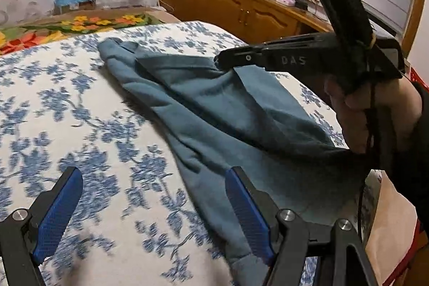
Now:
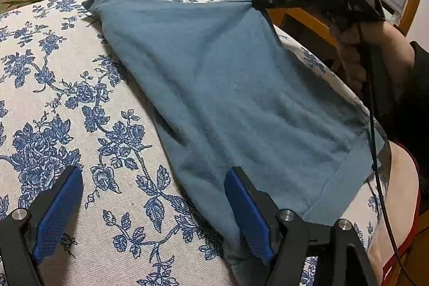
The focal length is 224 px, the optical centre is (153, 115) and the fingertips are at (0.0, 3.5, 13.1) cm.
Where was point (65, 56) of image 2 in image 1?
[96, 96]
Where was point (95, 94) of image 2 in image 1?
[125, 131]
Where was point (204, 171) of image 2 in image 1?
[214, 190]
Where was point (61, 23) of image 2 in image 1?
[89, 63]
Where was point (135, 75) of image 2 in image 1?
[159, 117]
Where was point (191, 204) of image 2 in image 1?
[202, 217]
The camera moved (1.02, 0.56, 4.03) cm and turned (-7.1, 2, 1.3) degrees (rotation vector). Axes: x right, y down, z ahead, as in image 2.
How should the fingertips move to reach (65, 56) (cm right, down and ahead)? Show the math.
In image 1: (96, 96)
Lens distortion: too large to triangulate
Depth ~ 18.3 cm
Right of the camera ~ -7.9 cm
Down from the camera ~ -5.2 cm
From the fingertips = (right, down, depth) - fingertips = (-7.9, -5.2, 18.3) - (0.0, 3.5, 13.1) = (-7.9, -8.7, 5.2) cm
Is that point where the fingertips would close? no
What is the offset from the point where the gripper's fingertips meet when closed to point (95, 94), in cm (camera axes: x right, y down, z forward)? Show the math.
In image 1: (125, 131)
Lens distortion: too large to triangulate
Depth ~ 15.6 cm
Right of the camera ~ -4.2 cm
Down from the camera ~ -1.5 cm
From the fingertips = (right, down, depth) - fingertips = (-4.2, -1.5, 15.6) - (0.0, 3.5, 13.1) = (-4.2, -5.0, 2.5) cm
Is that point where the fingertips would close? no
